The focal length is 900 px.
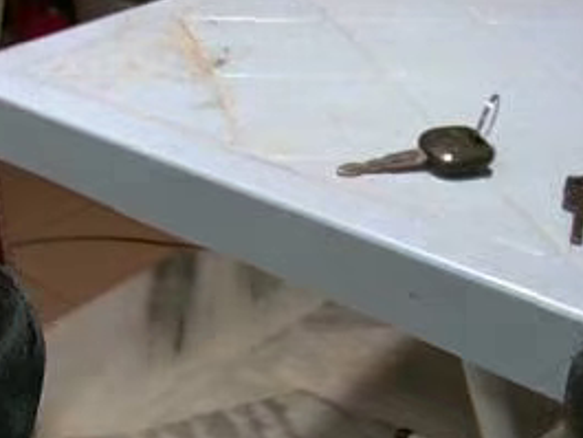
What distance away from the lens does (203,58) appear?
0.571 metres

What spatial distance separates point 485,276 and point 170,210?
6.62 inches

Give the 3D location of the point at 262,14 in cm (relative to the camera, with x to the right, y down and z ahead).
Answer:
(-2.1, -14.7, 65.9)

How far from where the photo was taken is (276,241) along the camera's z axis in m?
0.426

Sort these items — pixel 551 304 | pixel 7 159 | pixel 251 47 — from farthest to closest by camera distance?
1. pixel 251 47
2. pixel 7 159
3. pixel 551 304

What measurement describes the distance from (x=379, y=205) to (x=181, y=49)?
0.225m

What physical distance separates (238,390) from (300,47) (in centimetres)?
84.8

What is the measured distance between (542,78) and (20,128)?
1.057ft

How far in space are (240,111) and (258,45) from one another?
11.0cm

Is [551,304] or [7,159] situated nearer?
[551,304]

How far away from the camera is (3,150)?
1.709 feet

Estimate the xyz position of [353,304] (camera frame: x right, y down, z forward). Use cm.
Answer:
(2.8, 4.0, 41.4)

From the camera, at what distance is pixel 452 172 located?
45.1cm

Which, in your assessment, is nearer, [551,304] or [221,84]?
[551,304]

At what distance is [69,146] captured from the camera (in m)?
0.486

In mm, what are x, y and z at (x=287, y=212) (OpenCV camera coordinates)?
(-2, -2, 416)

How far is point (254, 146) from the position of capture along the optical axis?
0.467 metres

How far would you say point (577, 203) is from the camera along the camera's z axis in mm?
423

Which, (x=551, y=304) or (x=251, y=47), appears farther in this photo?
(x=251, y=47)

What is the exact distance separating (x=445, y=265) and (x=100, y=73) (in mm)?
262

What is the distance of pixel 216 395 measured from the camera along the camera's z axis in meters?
1.343

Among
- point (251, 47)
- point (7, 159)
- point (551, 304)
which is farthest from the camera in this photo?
point (251, 47)

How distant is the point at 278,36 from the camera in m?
0.617
